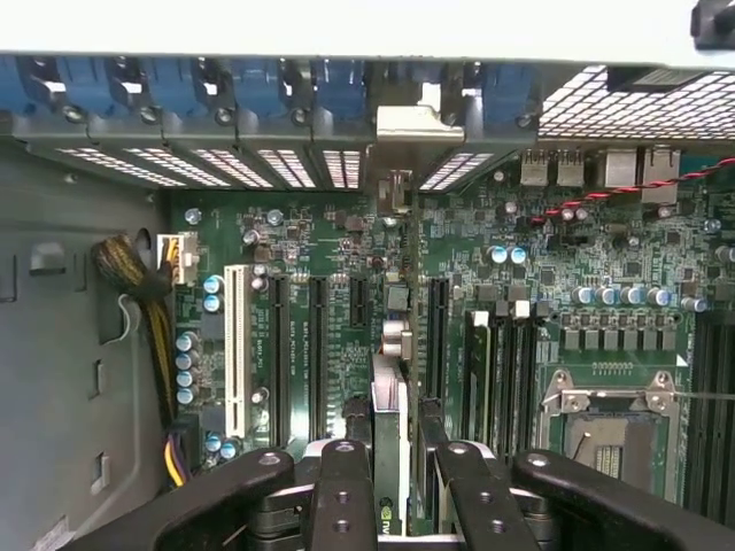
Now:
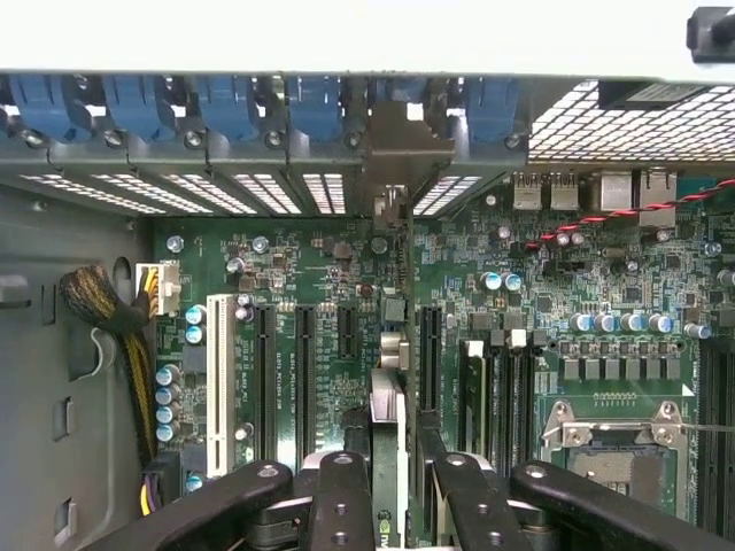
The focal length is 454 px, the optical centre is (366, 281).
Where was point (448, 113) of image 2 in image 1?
[464, 93]
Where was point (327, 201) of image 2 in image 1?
[342, 176]
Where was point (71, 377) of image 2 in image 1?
[101, 341]
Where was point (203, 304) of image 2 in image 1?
[221, 274]
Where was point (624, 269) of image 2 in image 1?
[625, 244]
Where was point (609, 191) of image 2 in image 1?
[613, 168]
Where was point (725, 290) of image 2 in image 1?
[722, 266]
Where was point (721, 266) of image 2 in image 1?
[720, 243]
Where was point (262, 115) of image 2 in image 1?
[289, 93]
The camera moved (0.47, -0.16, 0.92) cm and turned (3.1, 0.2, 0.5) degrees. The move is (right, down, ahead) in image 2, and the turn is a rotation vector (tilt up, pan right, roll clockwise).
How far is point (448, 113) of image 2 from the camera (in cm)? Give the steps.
Match in image 1: (464, 93)
Lens distortion: small
Without the rotation = (464, 93) rotated by (-3.1, -0.2, -0.5) degrees = (459, 120)
Disparity in x = 459 - 448 = 11 px
Pixels from centre = 459 - 366 = 93 px
Depth = (focal length * move right - pixels from centre * move ahead) / disparity = (454 * 0.47 - 93 * 0.92) / 11 = (213.38 - 85.56) / 11 = 127.82 / 11 = 11.6 cm
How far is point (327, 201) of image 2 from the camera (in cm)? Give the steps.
Match in image 1: (342, 176)
Lens distortion: small
Without the rotation = (342, 176) rotated by (-3.1, -0.2, -0.5) degrees = (340, 202)
Disparity in x = 340 - 327 = 13 px
Pixels from centre = 340 - 366 = -26 px
Depth = (focal length * move right - pixels from centre * move ahead) / disparity = (454 * 0.47 - (-26) * 0.92) / 13 = (213.38 - (-23.92)) / 13 = 237.3 / 13 = 18.3 cm
